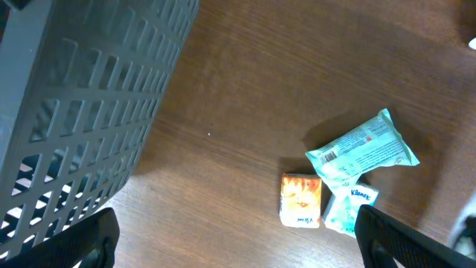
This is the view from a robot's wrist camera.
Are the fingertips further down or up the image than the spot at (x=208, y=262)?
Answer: Up.
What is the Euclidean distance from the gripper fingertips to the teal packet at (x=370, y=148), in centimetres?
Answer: 28.5 centimetres.
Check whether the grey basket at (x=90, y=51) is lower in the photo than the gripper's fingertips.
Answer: No.
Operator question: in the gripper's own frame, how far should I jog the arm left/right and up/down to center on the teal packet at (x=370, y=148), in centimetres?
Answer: 17.5 centimetres to the right, 8.5 centimetres down.
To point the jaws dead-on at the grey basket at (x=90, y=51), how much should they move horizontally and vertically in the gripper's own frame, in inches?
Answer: 3.9 inches to the left, 2.0 inches up.
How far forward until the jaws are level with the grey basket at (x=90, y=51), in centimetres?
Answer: 9.8 centimetres.
